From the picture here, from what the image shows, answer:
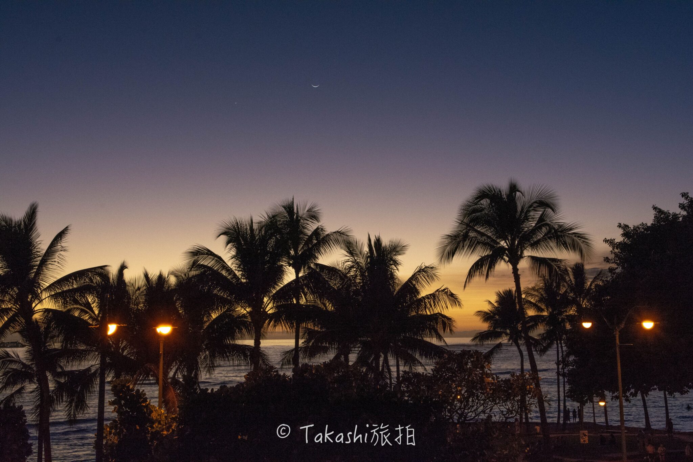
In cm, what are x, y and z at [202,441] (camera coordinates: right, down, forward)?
(-305, 446, 1141)

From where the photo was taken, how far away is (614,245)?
2584 cm

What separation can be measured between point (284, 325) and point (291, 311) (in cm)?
73

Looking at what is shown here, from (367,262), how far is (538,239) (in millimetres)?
8280

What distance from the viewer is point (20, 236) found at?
65.0 ft

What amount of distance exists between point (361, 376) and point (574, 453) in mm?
21666

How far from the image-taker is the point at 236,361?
84.1 feet

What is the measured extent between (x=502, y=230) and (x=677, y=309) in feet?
25.4

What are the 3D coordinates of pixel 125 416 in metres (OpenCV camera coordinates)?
(-5.09, 4.26, 12.39)

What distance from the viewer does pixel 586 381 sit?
1005 inches

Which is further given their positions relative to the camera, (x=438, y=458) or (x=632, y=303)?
(x=632, y=303)

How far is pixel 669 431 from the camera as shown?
35.2m

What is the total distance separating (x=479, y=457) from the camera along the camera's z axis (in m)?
11.6

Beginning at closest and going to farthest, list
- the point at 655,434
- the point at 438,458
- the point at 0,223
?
the point at 438,458, the point at 0,223, the point at 655,434

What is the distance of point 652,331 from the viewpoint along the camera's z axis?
21328mm

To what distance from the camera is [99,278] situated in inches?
838

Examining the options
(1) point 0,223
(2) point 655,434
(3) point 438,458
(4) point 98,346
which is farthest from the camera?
(2) point 655,434

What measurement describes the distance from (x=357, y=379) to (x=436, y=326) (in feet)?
39.0

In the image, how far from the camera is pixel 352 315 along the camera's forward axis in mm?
24516

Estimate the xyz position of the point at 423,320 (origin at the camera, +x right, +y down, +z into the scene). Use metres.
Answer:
(3.52, 4.08, 24.52)

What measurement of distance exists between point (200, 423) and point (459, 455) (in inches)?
219

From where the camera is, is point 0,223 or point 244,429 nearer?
point 244,429

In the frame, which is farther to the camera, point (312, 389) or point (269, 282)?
point (269, 282)
